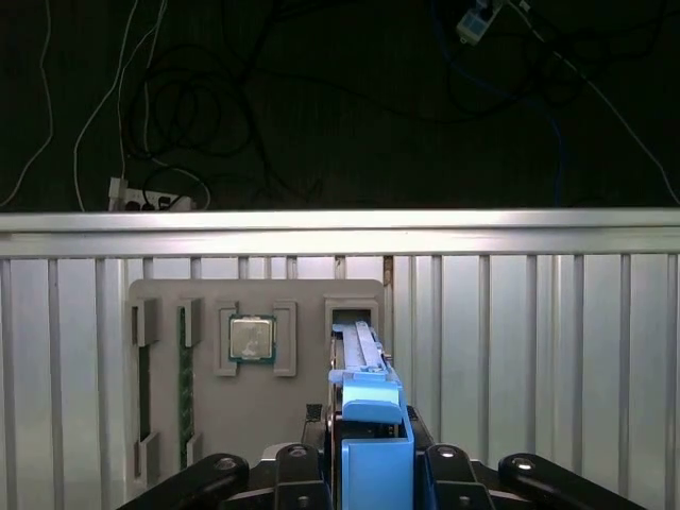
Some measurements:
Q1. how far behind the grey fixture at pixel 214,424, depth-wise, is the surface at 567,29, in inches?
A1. Around 31.8 inches deeper.

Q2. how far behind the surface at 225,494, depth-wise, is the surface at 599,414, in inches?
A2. Around 10.0 inches deeper.

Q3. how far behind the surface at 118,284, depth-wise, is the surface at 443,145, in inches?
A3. Around 32.2 inches deeper.

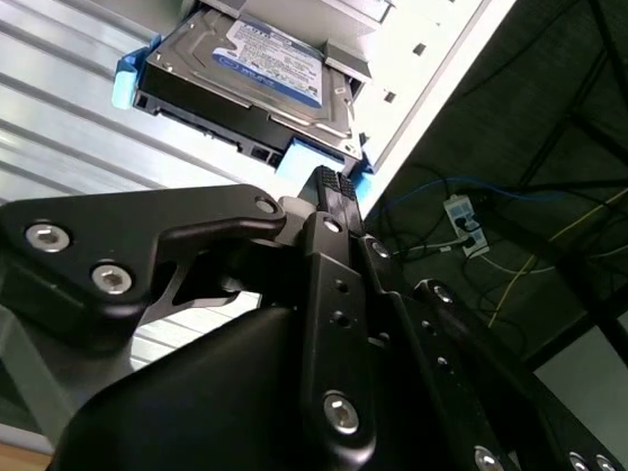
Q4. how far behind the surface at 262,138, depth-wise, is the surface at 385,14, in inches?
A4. Around 3.7 inches deeper.

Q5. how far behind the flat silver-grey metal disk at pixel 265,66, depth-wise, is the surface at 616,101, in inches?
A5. Around 36.0 inches deeper.

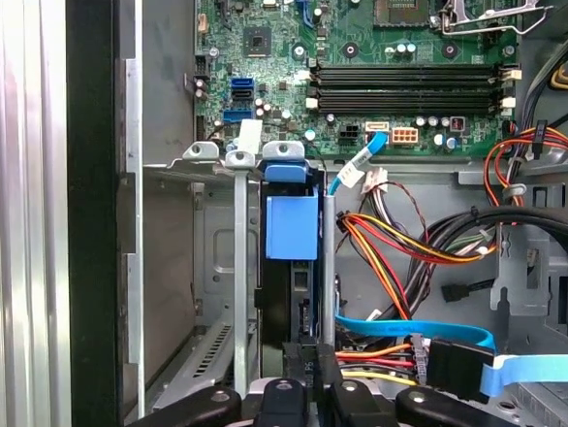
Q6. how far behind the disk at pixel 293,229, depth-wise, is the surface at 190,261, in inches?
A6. Around 5.7 inches deeper.

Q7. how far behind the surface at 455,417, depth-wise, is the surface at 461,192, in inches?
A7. Around 8.3 inches deeper.

